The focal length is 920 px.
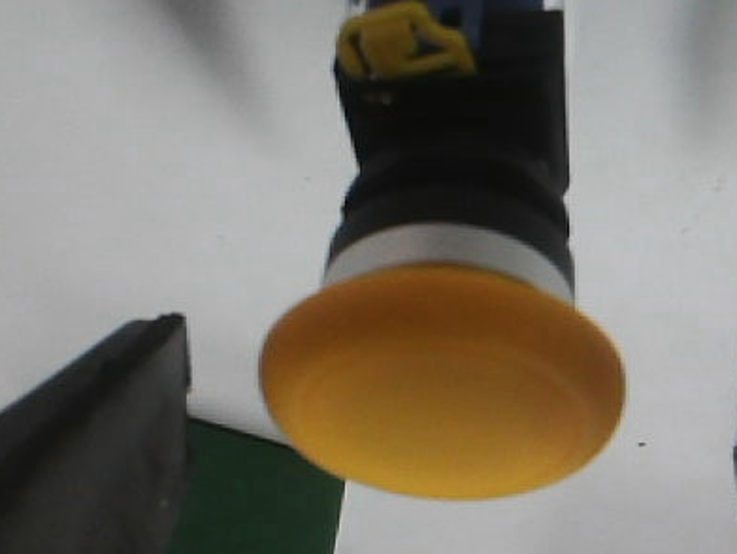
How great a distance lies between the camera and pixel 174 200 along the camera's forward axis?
7.40 inches

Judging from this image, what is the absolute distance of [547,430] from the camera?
0.304 ft

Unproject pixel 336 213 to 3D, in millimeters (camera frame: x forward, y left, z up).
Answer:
(184, 6, 12)

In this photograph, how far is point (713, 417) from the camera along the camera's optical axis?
0.219 m

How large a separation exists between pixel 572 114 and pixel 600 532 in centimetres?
15.3

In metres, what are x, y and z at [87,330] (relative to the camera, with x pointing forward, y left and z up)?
(0.226, 0.065, -0.012)

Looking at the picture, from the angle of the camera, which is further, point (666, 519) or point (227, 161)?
point (666, 519)

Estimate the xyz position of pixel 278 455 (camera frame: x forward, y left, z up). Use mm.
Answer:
(252, 23, -46)

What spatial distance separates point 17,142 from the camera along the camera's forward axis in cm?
18.2

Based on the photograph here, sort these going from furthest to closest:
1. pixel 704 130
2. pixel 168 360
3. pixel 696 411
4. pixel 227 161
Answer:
1. pixel 696 411
2. pixel 227 161
3. pixel 704 130
4. pixel 168 360

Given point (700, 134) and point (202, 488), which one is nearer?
point (700, 134)

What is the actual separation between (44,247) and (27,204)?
0.013 m

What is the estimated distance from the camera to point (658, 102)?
15.1cm

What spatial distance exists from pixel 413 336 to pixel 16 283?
6.12 inches

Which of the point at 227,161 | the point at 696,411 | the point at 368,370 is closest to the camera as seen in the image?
the point at 368,370

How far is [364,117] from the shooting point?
11.5 centimetres

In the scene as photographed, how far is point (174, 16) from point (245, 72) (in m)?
0.015

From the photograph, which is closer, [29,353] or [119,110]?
[119,110]

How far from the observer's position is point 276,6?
0.148 m

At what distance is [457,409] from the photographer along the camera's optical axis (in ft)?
0.301

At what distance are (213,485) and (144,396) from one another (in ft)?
0.467

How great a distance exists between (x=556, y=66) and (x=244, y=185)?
0.086 metres

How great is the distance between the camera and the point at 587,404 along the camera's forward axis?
3.49 inches
